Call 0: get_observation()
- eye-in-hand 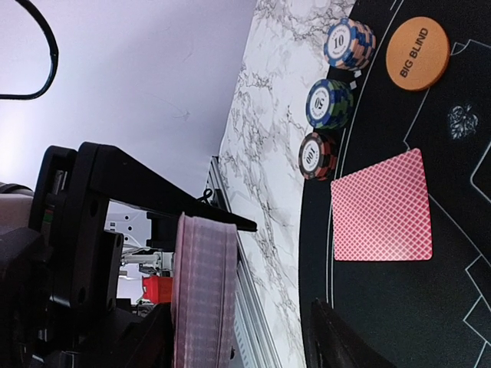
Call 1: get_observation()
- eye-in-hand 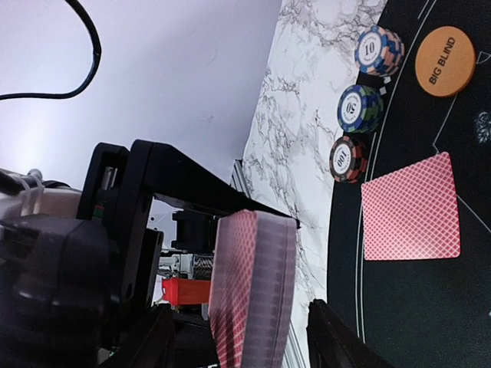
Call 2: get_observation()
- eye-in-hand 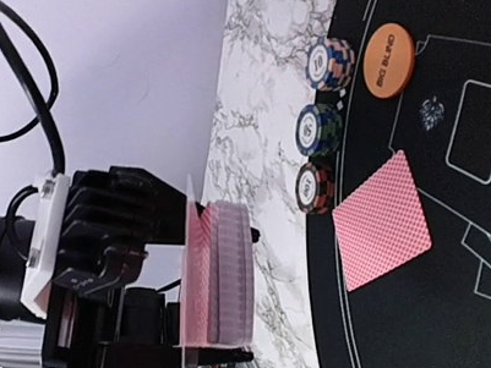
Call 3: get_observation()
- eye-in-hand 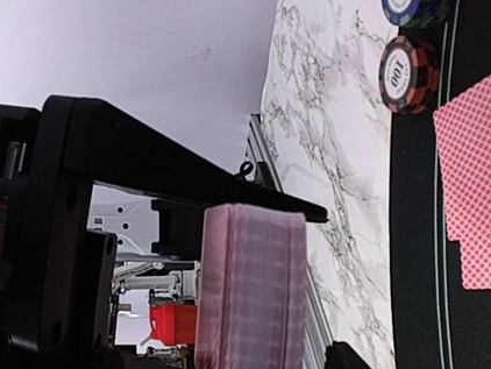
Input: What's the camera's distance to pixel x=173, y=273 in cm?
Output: roughly 131.2cm
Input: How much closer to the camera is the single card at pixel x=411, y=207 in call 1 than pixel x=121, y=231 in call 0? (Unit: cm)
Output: 24.1cm
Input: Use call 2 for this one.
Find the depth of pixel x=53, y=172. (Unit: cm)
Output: roughly 13.9cm
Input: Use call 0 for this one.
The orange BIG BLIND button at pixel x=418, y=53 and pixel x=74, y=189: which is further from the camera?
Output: the orange BIG BLIND button at pixel x=418, y=53
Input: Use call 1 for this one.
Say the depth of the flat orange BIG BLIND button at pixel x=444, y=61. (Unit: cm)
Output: roughly 11.9cm
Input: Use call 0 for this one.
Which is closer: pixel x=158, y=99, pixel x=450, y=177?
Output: pixel x=450, y=177
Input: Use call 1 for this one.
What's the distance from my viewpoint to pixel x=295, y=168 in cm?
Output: roughly 33.9cm
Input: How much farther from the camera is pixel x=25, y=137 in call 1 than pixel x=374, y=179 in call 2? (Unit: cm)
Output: 28.5cm
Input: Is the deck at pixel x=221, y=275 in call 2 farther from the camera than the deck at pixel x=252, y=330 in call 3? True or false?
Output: true
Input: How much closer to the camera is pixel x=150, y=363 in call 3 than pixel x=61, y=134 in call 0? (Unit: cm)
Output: 40.6cm
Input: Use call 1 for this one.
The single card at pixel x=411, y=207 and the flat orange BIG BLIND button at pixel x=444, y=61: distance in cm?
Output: roughly 9.9cm
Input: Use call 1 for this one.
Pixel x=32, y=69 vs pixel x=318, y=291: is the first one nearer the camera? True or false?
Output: false
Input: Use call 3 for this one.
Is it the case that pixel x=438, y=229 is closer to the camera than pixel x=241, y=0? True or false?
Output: true
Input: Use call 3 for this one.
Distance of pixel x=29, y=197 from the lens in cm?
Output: roughly 9.2cm
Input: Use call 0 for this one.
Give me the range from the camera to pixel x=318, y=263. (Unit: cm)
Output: roughly 21.3cm
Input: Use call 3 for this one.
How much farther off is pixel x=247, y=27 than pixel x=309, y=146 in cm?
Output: roughly 18.2cm
